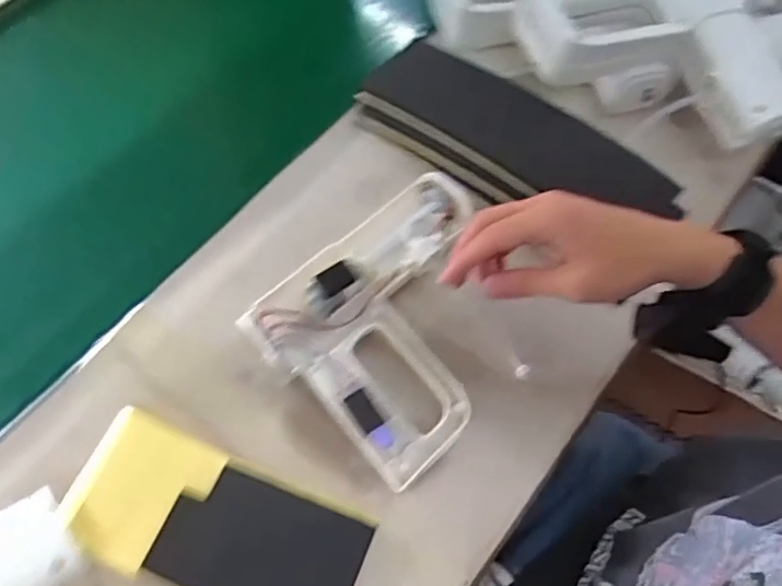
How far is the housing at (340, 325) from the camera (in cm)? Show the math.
Edges: (266, 363), (462, 186)
Actual size ≈ 21.0 cm
Apparent size = √((462 - 266)² + (363 - 186)²) = 264 px
Focal length ≈ 630 px
Distance from the camera = focal length · actual size / apparent size = 630 · 21.0 / 264 = 50.1 cm
